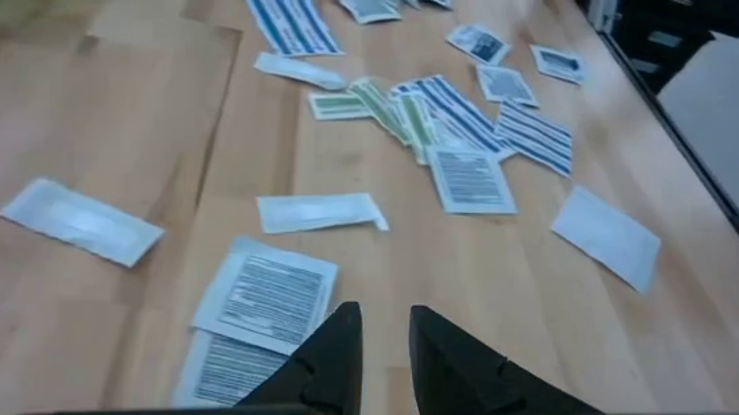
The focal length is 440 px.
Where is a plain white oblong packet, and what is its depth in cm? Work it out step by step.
Location: (279, 66)
Edge pixels: (257, 60), (348, 84)
Span in pixels = √((348 − 257)² + (84 − 60)²) = 94 px
Real span ≈ 6.2 cm
Depth = focal length × real span / span in pixels = 440 × 6.2 / 94 = 29.0 cm
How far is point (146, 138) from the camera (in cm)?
22.1
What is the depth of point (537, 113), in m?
0.336
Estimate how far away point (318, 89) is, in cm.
28.2
